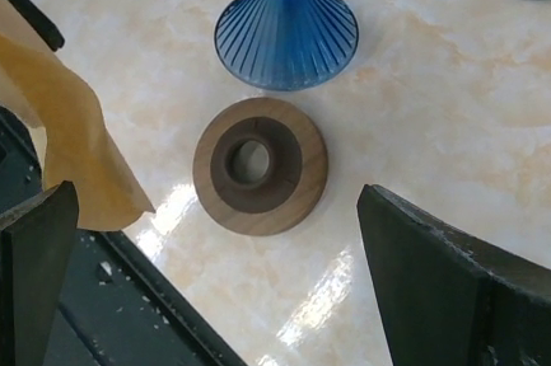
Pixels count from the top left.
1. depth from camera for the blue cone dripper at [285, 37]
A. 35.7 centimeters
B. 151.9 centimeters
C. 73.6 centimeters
A
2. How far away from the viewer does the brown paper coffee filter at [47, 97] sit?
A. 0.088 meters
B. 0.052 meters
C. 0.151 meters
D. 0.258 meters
C
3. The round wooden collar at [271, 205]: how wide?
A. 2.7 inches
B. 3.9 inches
B
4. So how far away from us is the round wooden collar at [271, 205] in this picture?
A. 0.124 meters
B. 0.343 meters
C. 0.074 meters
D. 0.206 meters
B
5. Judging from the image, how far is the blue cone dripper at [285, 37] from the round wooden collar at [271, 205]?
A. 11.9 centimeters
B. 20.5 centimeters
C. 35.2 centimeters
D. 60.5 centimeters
A
